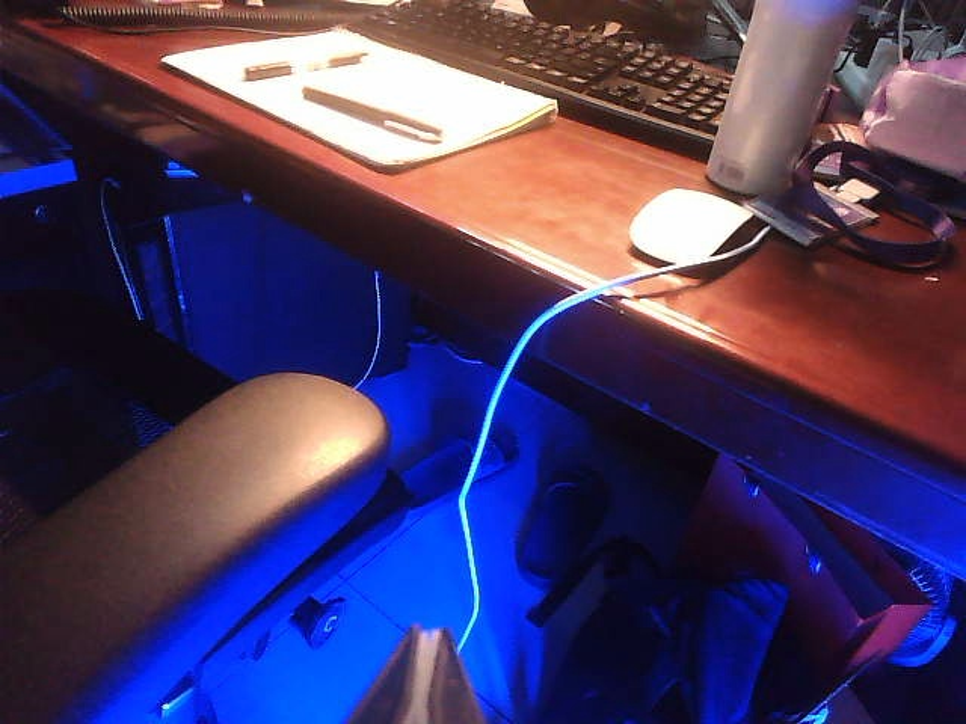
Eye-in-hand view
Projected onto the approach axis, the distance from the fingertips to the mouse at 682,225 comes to 0.382 m.
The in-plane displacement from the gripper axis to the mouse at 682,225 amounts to 0.130 m to the right and 0.062 m down.
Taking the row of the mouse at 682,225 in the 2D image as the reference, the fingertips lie below it.
